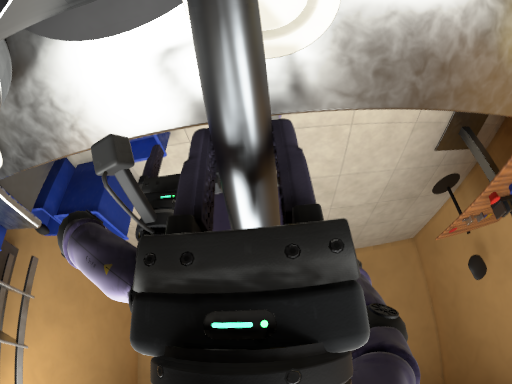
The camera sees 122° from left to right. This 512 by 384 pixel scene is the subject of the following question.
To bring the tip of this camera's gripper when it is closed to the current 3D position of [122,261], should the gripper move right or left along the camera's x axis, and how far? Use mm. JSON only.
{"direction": "left", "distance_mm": 111}

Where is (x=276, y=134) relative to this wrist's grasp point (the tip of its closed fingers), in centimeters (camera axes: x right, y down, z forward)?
(1.6, 0.4, -1.5)

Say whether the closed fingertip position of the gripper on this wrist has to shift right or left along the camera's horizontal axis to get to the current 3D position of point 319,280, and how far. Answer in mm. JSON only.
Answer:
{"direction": "right", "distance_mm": 24}

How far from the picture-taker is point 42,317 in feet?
5.072

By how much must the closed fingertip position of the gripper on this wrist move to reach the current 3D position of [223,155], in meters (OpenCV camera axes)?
(-0.009, 0.013, -0.013)

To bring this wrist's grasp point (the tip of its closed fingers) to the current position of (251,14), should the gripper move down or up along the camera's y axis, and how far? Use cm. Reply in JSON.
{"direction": "up", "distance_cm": 4.2}

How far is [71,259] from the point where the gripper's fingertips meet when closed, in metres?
0.250

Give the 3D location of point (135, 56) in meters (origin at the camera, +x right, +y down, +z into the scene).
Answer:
(-0.215, -0.242, 0.344)

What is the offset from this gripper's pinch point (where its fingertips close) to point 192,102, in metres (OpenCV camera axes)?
(-0.119, -0.147, 0.317)

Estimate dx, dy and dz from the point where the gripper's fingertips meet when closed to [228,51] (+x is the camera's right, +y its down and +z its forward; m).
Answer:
(-0.004, -0.025, -0.042)

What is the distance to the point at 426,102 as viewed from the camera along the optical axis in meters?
0.444

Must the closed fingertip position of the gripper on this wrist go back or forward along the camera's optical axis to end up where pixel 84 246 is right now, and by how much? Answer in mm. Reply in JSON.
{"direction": "forward", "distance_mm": 75}

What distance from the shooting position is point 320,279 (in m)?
0.061

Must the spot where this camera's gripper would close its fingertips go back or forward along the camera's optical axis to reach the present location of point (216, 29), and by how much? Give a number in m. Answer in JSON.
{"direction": "back", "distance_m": 0.047}

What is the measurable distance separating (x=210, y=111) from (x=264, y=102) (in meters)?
0.025

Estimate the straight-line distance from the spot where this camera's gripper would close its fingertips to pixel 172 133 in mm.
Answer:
1647

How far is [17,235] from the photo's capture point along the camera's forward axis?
4.877 ft

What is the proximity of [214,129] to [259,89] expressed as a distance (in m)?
0.028

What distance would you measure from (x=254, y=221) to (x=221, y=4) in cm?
10.8

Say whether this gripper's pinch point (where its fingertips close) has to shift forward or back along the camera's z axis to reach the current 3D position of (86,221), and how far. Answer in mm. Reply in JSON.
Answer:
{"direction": "forward", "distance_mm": 115}
